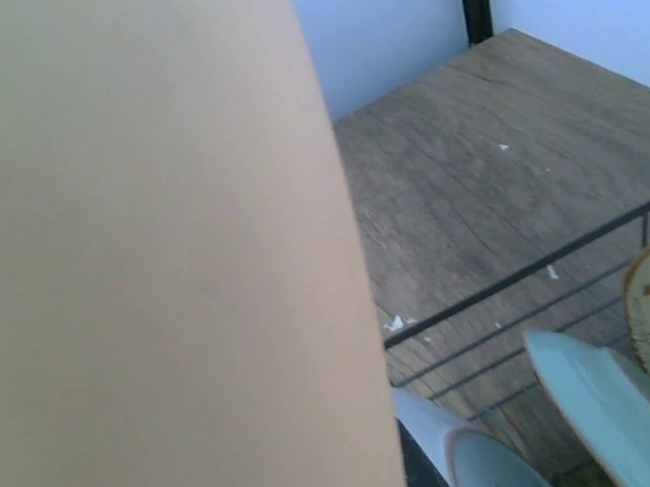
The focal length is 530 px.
**Need depth of the surface at (622, 66) from the camera.
A: 0.591 m
B: 0.277 m
C: 0.404 m
D: 0.189 m**
A

**How do the surface at (517, 19) and the surface at (520, 338) compare, which is closer to the camera?
A: the surface at (520, 338)
B: the surface at (517, 19)**
A

**Roughly how much farther back than the surface at (501, 190) is the surface at (401, 15)?
A: 0.214 m
B: 0.410 m**
A

**how far between the surface at (409, 285) and the surface at (517, 19)
A: 0.455 m
B: 0.141 m
C: 0.817 m
D: 0.254 m**
A

